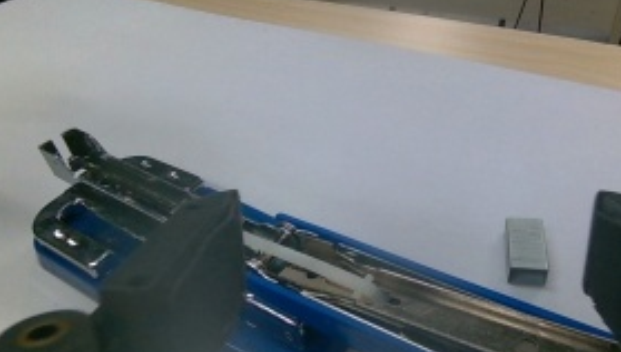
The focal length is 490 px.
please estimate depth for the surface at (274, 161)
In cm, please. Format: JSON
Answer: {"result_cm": 22.8}
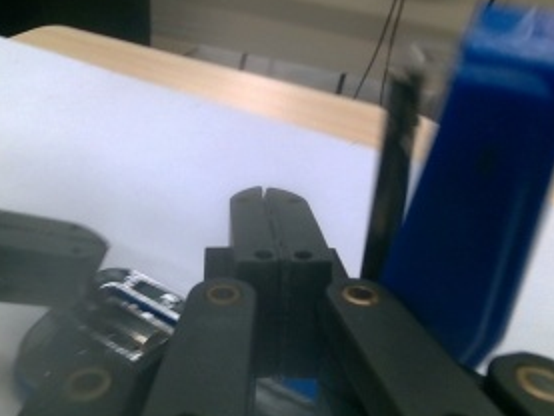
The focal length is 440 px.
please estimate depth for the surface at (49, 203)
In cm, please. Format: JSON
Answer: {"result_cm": 21.6}
